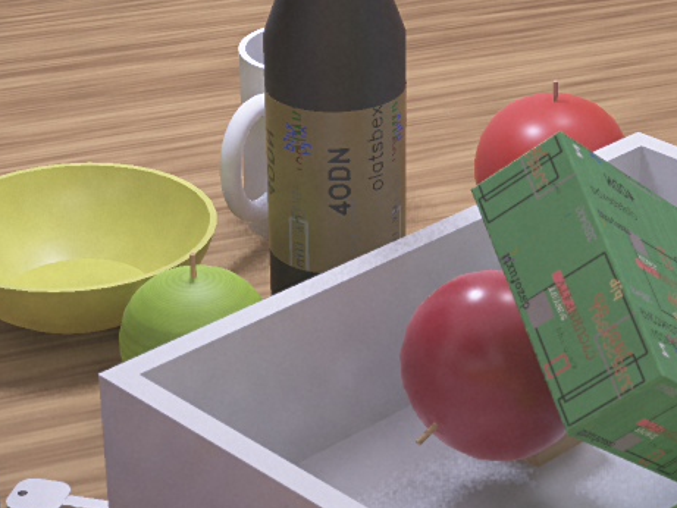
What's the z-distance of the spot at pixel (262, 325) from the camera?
About 80.1 cm.
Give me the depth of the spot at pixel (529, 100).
About 100.4 cm.
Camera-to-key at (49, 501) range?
About 82.5 cm.
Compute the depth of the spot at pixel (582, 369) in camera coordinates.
About 66.1 cm.
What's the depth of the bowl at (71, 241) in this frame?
About 100.7 cm.
